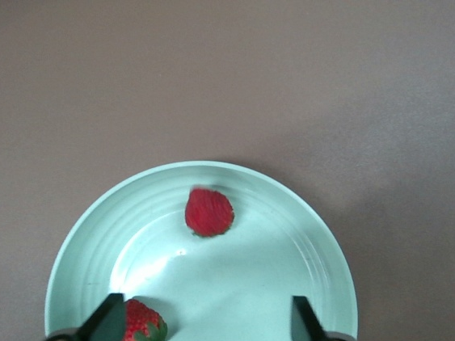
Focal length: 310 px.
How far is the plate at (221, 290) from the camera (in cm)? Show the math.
True span: about 19.0 cm
Opposite edges: (51, 274), (350, 274)
Apparent span = 350 - 51 = 299 px
Depth = focal length * true span / apparent span = 310 * 19.0 / 299 = 19.7 cm
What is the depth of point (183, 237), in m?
0.22
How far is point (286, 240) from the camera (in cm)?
21.3
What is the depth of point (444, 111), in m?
0.22
